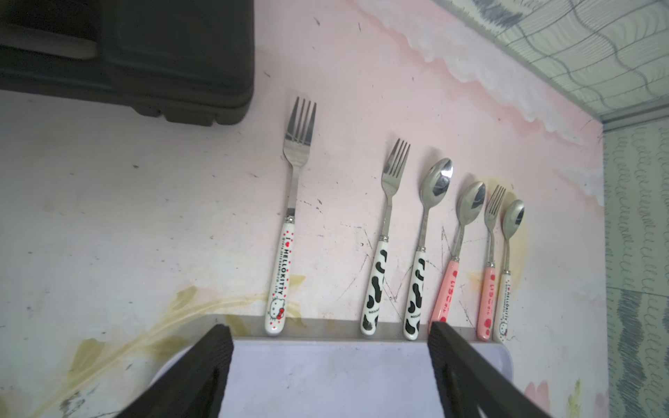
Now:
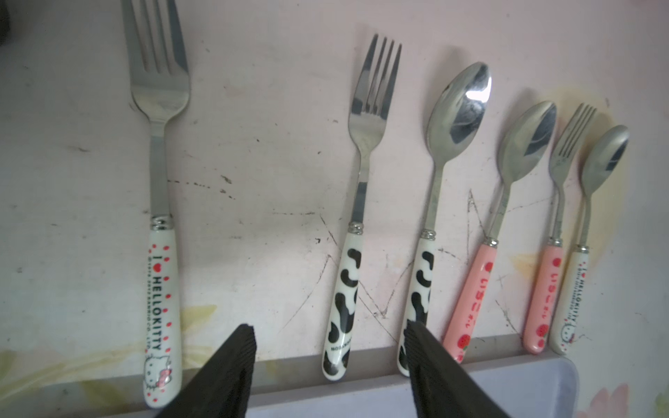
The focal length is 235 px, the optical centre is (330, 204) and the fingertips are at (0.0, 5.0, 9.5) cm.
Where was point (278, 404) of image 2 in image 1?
[336, 346]
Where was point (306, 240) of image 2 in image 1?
[355, 243]
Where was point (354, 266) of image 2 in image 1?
[383, 260]
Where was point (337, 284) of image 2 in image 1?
[373, 271]
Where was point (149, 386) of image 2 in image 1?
[272, 318]
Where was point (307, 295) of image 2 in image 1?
[354, 278]
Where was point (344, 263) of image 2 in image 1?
[378, 258]
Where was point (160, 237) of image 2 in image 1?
[290, 227]
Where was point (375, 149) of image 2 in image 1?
[394, 195]
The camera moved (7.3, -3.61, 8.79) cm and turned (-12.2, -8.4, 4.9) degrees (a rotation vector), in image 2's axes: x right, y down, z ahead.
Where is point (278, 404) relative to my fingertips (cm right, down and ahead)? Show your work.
In image 1: (336, 346)
Lens distortion: small
With the camera's turn undone = (336, 346) rotated by (12.2, 8.4, -4.9) degrees = (378, 284)
Parallax in y = 284 − 404 = -120 px
Pixels from centre = 284 − 204 = 80 px
Depth = (focal length × move down − pixels from centre × move ahead) / parallax = (235 × (-3.61) − 80 × 8.79) / (-120) = (-848.35 − 703.2) / (-120) = -1551.55 / (-120) = 12.9 cm
Right of the camera ≈ -2.9 cm
Down from the camera ≈ 10.3 cm
Offset = (right, down, depth) − fingertips = (-2.9, 10.3, 12.9) − (0.0, 5.0, 9.5) = (-2.9, 5.3, 3.4) cm
Is that point where the fingertips would close? no
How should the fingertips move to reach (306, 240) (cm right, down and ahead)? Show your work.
In image 1: (355, 243)
Lens distortion: small
With the camera's turn undone = (355, 243) rotated by (12.2, 8.4, -4.9) degrees = (391, 189)
Parallax in x = 391 − 306 = 85 px
Pixels from centre = 391 − 330 = 61 px
Depth = (focal length × move right − pixels from centre × move ahead) / parallax = (235 × 7.3 − 61 × 8.79) / 85 = (1715.5 − 536.19) / 85 = 1179.31 / 85 = 13.9 cm
Right of the camera ≈ -1.5 cm
Down from the camera ≈ 2.0 cm
Offset = (right, down, depth) − fingertips = (-1.5, 2.0, 13.9) − (0.0, 5.0, 9.5) = (-1.5, -3.0, 4.4) cm
Is that point where the fingertips would close? no
